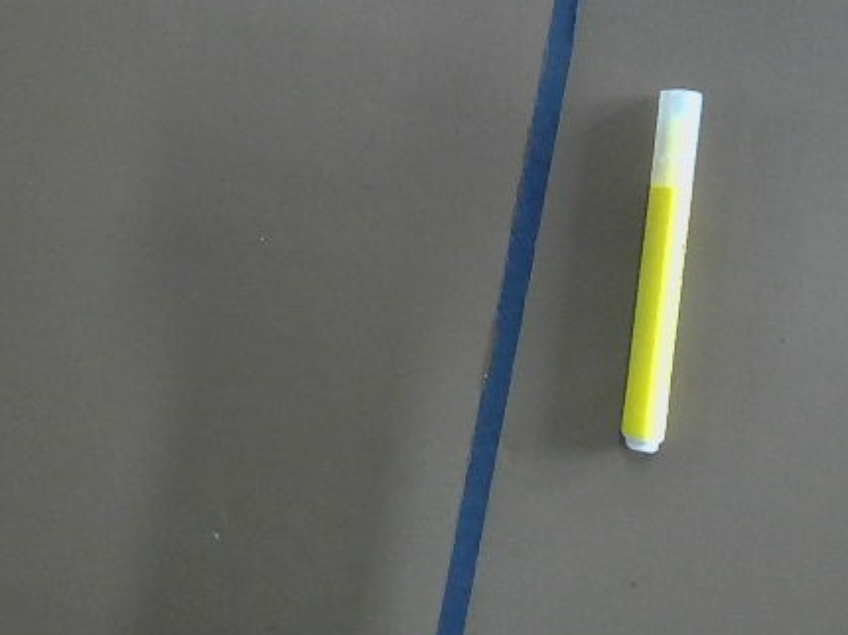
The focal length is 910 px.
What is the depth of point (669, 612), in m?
0.342
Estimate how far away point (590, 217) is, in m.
0.343
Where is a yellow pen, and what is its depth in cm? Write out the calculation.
Pixel: (647, 399)
Opposite edges: (641, 450), (682, 91)
Size in pixels = sqrt((682 - 641)^2 + (450 - 91)^2) = 361 px
Real size ≈ 13.1 cm
Distance from the camera = focal length * real size / size in pixels = 910 * 13.1 / 361 = 33.0 cm
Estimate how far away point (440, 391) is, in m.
0.344
